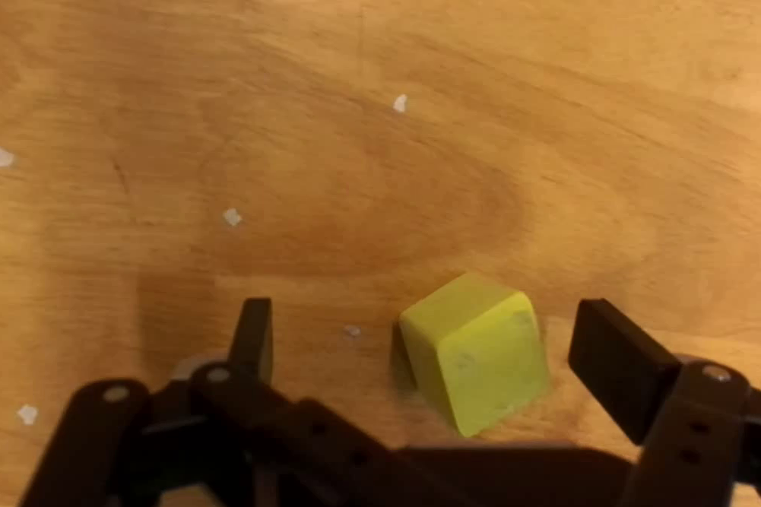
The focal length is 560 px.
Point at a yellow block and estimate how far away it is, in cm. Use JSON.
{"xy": [477, 357], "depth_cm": 15.7}
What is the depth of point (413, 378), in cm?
18.7
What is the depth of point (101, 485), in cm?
8.3
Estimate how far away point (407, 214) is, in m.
0.177
